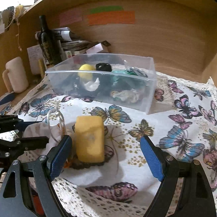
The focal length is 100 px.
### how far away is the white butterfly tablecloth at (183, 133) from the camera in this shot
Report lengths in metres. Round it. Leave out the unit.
0.14

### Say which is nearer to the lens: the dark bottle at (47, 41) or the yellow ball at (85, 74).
yellow ball

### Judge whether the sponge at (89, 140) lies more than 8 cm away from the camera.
yes

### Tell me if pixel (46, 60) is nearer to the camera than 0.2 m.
no

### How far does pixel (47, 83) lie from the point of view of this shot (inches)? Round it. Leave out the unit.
13

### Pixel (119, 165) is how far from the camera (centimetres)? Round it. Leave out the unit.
12

